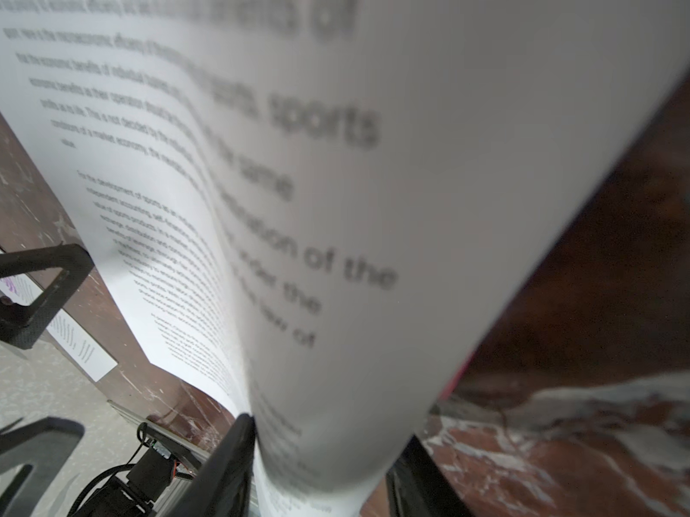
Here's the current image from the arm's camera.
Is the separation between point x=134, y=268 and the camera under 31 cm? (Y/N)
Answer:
Y
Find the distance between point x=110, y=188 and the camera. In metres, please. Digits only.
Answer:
0.109
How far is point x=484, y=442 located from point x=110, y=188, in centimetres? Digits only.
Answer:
15.9
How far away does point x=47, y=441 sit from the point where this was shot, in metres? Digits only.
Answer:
0.090
